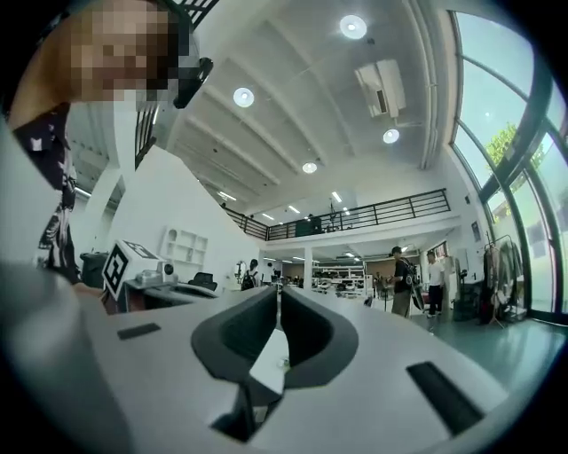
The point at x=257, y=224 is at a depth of 743.4 cm.
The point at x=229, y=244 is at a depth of 374.9 cm.
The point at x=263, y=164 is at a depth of 686.7 cm.
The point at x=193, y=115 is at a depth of 406.7 cm.
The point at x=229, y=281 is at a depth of 346.7 cm.
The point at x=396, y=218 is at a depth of 382.0 cm.
